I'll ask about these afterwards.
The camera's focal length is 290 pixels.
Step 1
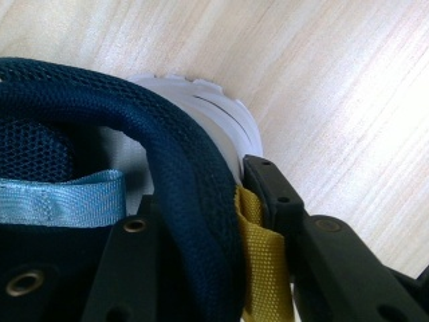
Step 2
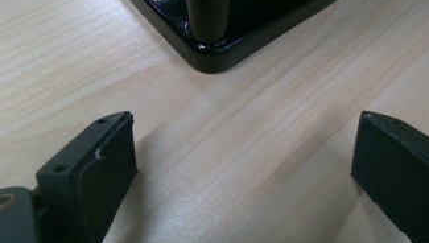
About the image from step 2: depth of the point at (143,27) 134 mm
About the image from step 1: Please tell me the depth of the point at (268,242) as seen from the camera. 72 mm
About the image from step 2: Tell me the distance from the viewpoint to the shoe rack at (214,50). 112 mm
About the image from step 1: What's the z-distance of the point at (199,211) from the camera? 72 mm
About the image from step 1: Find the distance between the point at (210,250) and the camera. 69 mm
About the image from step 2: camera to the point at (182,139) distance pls 109 mm
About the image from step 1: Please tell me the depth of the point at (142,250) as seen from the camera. 63 mm
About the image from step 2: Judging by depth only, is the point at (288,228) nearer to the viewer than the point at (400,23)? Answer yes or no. yes
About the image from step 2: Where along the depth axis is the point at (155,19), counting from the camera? 127 mm
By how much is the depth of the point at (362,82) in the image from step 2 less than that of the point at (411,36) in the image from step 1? 34 mm
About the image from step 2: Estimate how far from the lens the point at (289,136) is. 109 mm
